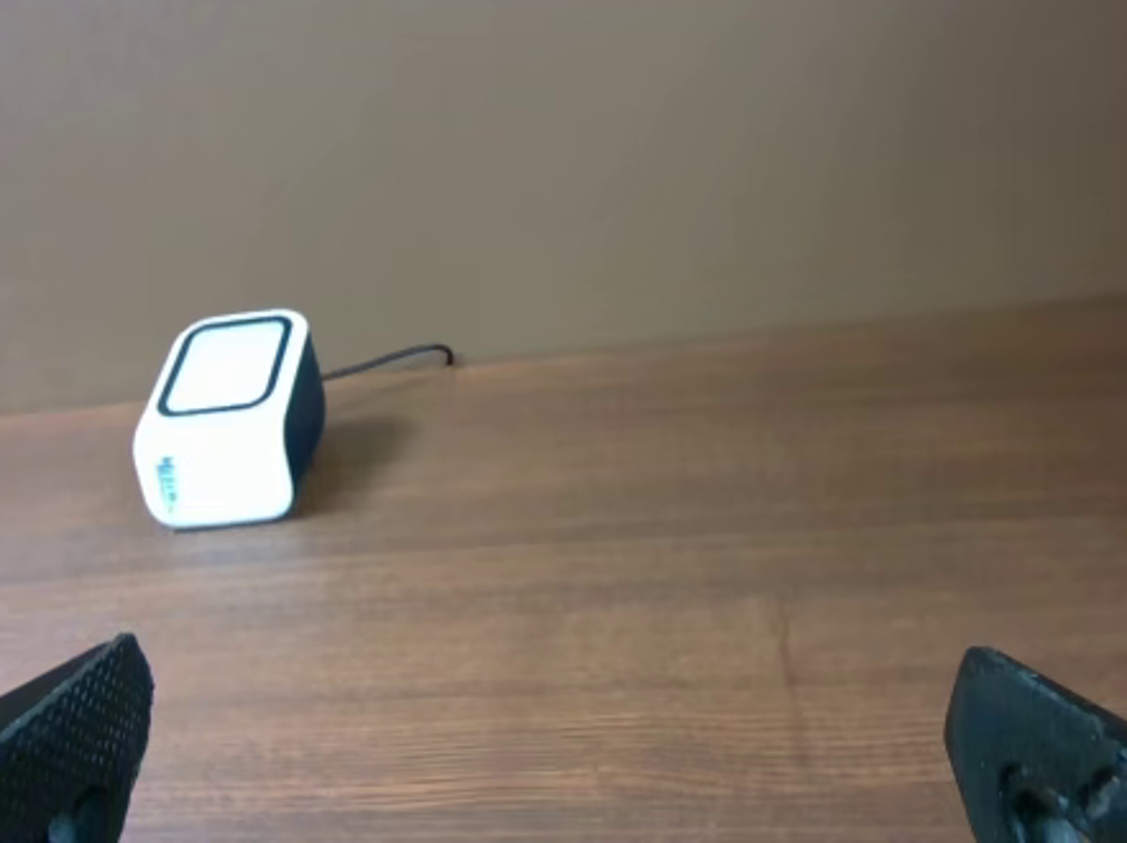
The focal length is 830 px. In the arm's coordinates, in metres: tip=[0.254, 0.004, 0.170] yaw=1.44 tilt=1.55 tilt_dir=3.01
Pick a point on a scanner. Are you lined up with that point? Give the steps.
Scanner: at (226, 417)
Going straight down, the gripper lands: below the picture
Gap right in the picture ≈ -0.200 m
Gap up in the picture ≈ 0.336 m
Picture right, in the arm's axes = (cos(yaw), sin(yaw)) = (cos(1.44), sin(1.44)) = (0.130, 0.991)
Picture up, in the arm's axes = (-sin(yaw), cos(yaw)) = (-0.991, 0.130)
Move = gap right · picture right + gap up · picture up = -0.200 · (0.130, 0.991) + 0.336 · (-0.991, 0.130) = (-0.359, -0.155) m
Goal = tip + move = (0.254, 0.004) + (-0.359, -0.155) = (-0.105, -0.151) m
Distance to move = √((-0.359)² + (-0.155)²) = 0.391 m
Lined up (within 0.02 m)? 0.391 ≥ 0.02, so no
